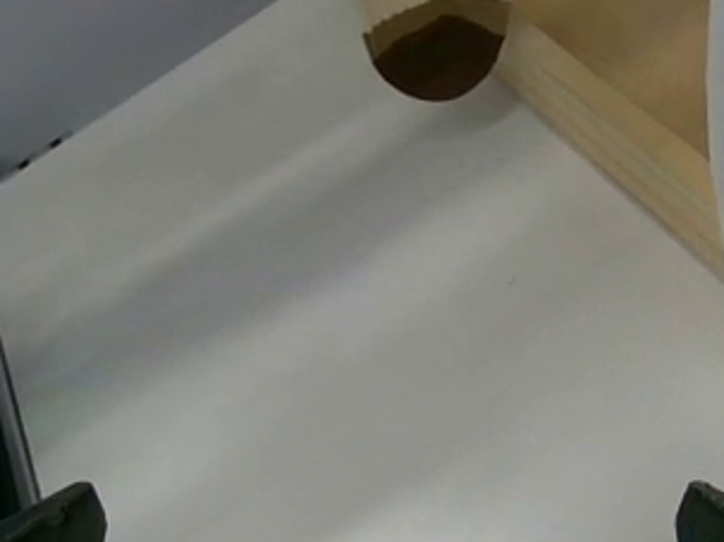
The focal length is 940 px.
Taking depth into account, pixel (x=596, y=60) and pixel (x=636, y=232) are 12.9 cm apart.
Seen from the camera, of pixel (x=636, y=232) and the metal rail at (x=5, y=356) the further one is the metal rail at (x=5, y=356).
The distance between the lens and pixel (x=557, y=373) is 42.7 cm.
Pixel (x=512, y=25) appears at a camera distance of 51.3 cm.
